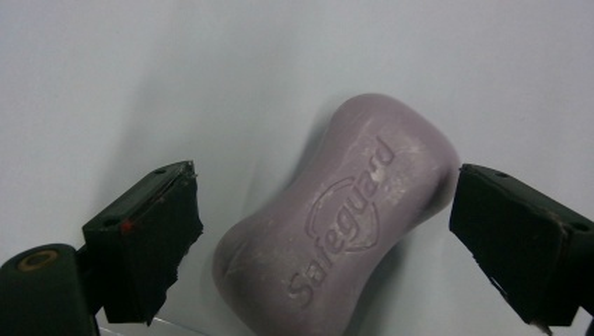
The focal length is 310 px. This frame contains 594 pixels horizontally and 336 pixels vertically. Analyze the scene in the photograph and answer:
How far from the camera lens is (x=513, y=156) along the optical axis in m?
0.128

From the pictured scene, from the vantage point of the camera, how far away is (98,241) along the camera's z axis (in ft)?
0.203

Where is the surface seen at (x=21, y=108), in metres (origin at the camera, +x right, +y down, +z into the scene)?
(-0.127, -0.028, 0.139)

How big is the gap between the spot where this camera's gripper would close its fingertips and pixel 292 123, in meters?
0.036

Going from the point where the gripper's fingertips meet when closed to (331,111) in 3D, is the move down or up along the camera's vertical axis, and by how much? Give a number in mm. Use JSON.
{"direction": "up", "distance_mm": 33}

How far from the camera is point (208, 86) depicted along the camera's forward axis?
138 millimetres

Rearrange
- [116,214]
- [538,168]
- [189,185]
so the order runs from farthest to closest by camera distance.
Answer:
1. [538,168]
2. [189,185]
3. [116,214]

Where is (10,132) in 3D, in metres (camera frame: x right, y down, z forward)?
(-0.130, -0.016, 0.137)

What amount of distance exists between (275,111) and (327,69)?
0.100 ft

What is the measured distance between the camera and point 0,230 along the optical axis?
0.131m

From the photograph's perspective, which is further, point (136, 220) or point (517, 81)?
point (517, 81)

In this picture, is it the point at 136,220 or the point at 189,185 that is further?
the point at 189,185

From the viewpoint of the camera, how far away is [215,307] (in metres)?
0.123

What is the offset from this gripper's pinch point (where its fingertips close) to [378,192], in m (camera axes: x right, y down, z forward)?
(0.017, 0.000, -0.014)

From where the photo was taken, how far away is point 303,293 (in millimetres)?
94

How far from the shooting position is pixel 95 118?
0.450 ft

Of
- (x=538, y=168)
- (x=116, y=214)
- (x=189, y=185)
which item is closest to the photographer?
(x=116, y=214)

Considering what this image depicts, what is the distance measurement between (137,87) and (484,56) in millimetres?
157

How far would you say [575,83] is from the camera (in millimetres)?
132

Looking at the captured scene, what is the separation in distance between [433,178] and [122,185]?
0.126 meters

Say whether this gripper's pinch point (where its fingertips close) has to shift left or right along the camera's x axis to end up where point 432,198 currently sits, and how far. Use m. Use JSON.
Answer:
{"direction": "right", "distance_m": 0.036}

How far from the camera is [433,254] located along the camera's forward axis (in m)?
0.123

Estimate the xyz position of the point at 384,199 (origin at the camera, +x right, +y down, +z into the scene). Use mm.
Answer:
(28, 10, 99)

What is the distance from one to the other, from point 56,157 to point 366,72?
0.472 ft

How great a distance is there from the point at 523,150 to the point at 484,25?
59 mm

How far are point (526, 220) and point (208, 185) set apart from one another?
11.0cm

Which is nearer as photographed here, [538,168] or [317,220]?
[317,220]
